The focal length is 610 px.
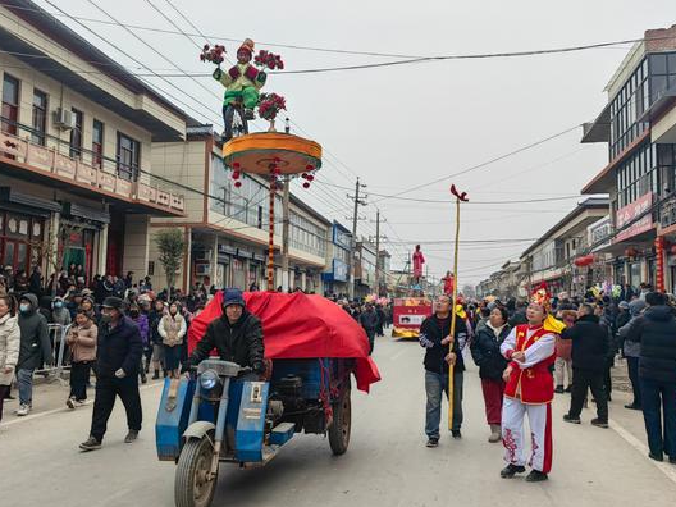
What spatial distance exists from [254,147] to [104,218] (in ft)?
53.6

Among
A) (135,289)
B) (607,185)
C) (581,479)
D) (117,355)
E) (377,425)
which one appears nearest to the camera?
(581,479)

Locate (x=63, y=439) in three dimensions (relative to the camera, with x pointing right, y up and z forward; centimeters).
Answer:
(-338, -229, 741)

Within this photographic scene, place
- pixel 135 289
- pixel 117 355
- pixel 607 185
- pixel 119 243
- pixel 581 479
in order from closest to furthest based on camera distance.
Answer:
pixel 581 479, pixel 117 355, pixel 135 289, pixel 119 243, pixel 607 185

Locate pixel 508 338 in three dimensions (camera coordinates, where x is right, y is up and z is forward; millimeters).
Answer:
(1781, -888, 6446)

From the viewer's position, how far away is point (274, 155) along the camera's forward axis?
27.5 ft

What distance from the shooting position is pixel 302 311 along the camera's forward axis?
20.3 feet

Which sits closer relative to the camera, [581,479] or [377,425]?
[581,479]

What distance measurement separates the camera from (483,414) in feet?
31.2

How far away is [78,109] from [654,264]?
952 inches

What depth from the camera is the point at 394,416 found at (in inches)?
364

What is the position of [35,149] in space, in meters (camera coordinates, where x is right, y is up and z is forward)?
(-8.53, 2.94, 16.82)

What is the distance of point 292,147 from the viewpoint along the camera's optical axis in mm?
8119

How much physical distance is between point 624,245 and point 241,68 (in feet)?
83.3

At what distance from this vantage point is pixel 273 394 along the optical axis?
5.71 meters

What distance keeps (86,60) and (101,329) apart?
1497 centimetres

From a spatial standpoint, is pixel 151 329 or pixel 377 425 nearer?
pixel 377 425

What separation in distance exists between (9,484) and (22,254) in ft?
50.1

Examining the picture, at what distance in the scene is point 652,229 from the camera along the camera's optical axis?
23.8 m

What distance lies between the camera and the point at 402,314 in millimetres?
29160

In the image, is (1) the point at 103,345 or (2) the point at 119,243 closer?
(1) the point at 103,345

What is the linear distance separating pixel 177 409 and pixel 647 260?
91.3 ft

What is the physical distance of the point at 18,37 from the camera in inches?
646
